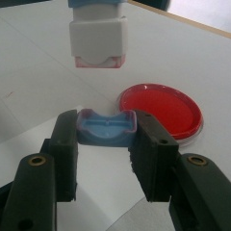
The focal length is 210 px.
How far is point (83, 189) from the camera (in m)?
0.148
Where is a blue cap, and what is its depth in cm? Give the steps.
Position in the image: (106, 127)
Edges: (76, 126), (135, 129)
Size in pixels = √((135 - 76)² + (129 - 126)²) = 59 px
Real size ≈ 2.4 cm
Depth = focal length × real size / size in pixels = 210 × 2.4 / 59 = 8.5 cm
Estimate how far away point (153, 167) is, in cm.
7.2
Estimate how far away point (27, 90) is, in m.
0.228
